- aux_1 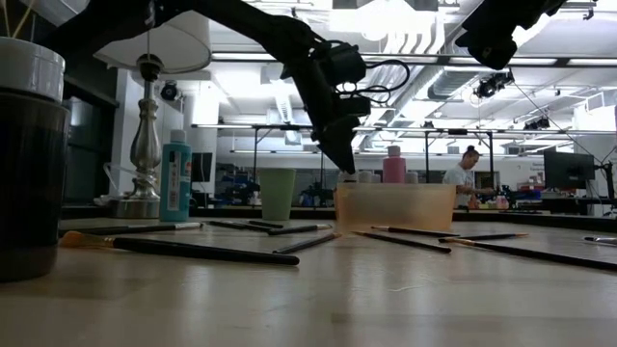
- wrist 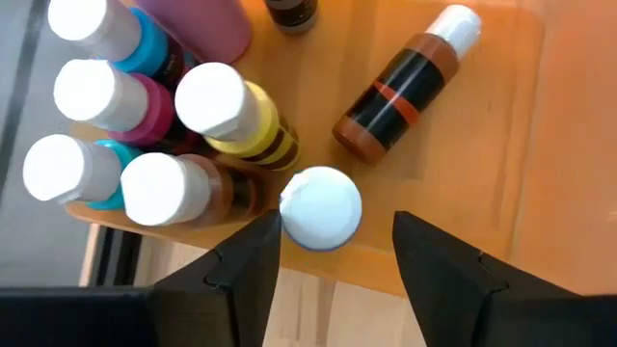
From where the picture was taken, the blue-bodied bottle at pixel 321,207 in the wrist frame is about 100 millimetres away.
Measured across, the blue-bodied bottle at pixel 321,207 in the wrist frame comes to 27 millimetres.
